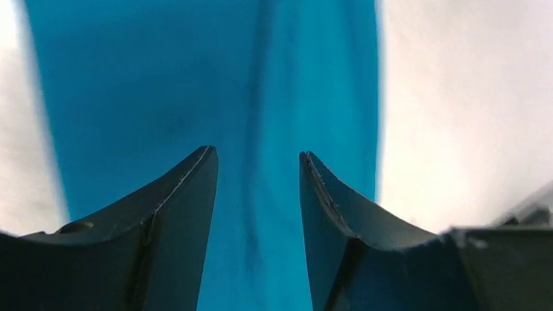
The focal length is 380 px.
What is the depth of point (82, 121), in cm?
19.5
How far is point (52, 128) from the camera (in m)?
0.190
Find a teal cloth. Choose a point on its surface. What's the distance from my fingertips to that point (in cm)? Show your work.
Where the fingertips would meet: pixel (256, 158), depth ≈ 14.9 cm
Teal cloth: pixel (200, 9), depth ≈ 21.1 cm
Forward = object depth − fingertip depth = 21.1 − 14.9 = 6.2 cm
Right of the fingertips ≈ -3.3 cm
Down from the fingertips ≈ -7.6 cm
Distance = √(forward² + right² + down²) = √(6.2² + (-3.3)² + (-7.6)²) = 10.3 cm
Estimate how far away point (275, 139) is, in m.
0.250
